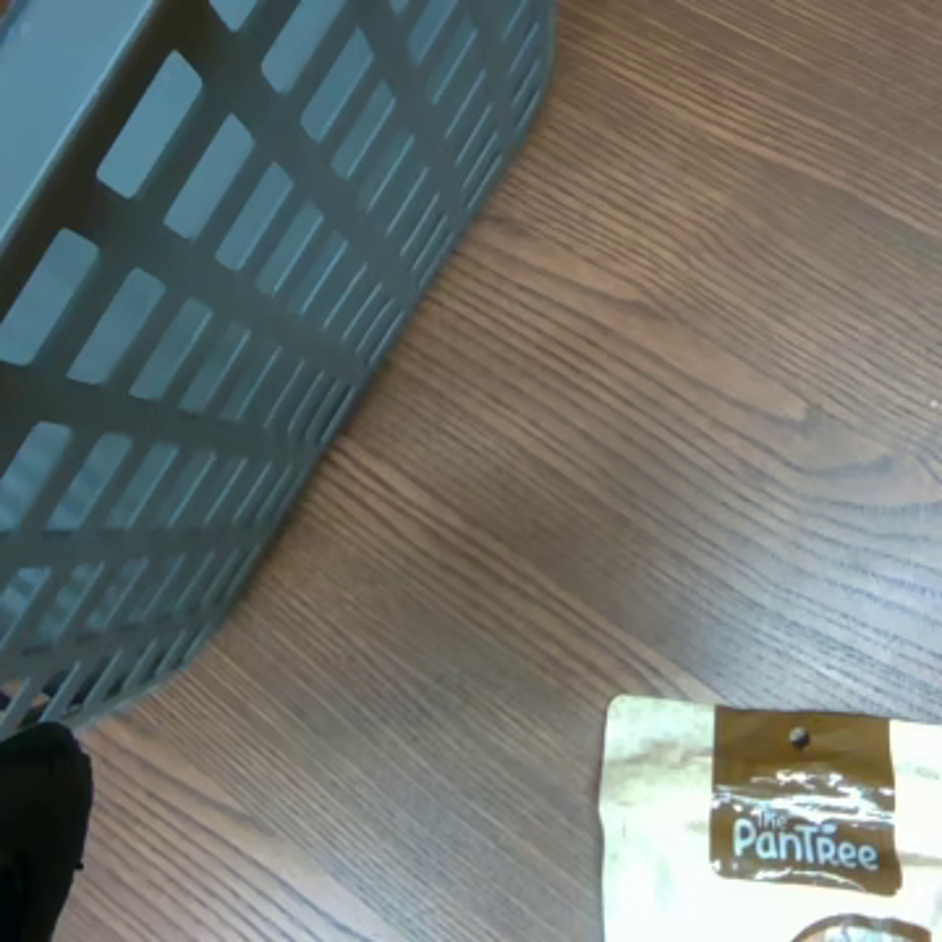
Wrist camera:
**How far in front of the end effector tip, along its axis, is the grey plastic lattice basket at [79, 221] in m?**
0.076 m

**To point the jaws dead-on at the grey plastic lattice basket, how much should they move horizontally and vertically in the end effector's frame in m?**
0.075 m left, then 0.048 m up

